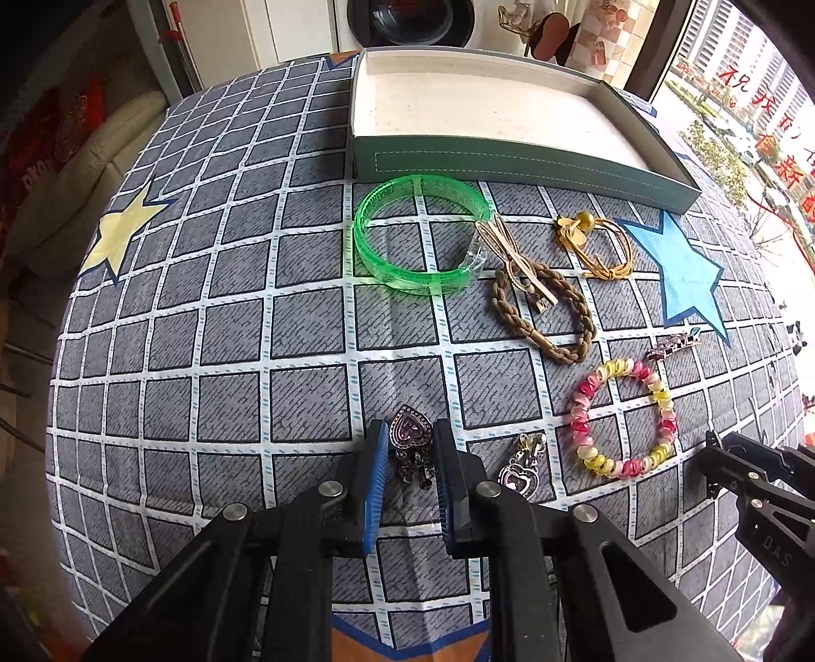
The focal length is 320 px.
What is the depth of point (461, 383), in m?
0.137
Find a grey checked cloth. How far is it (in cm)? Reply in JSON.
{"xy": [229, 331], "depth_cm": 14.3}
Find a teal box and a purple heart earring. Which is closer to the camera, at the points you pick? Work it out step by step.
Teal box: at (509, 163), depth ≈ 16.4 cm
Purple heart earring: at (410, 433), depth ≈ 12.5 cm
Comparison: 12.5 < 16.4
Closer: purple heart earring
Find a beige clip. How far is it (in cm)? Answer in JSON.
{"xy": [515, 259], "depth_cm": 14.5}
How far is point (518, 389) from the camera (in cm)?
13.6
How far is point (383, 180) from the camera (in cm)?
17.4
